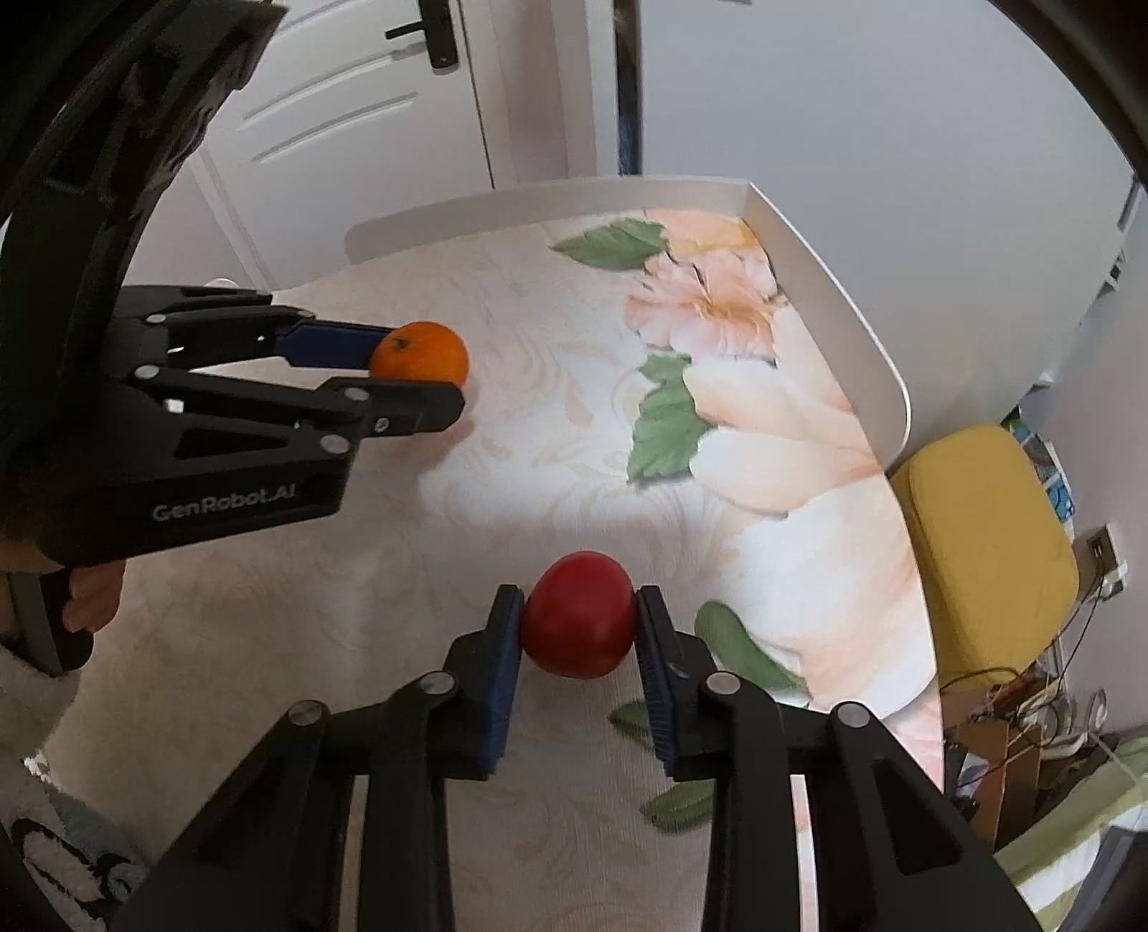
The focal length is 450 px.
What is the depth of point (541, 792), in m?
0.11
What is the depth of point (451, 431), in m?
0.17
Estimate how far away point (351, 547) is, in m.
0.15
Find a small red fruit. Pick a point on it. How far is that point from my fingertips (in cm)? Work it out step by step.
Where the fingertips would meet: pixel (577, 611), depth ~ 12.9 cm
Small red fruit: pixel (580, 616), depth ~ 10.3 cm
Ahead = object depth - fingertip depth = 10.3 - 12.9 = -2.6 cm
Right of the fingertips ~ 0.0 cm
Down from the fingertips ~ -0.6 cm
Straight-line distance = sqrt(ahead**2 + right**2 + down**2) = sqrt((-2.6)**2 + 0.0**2 + (-0.6)**2) = 2.7 cm
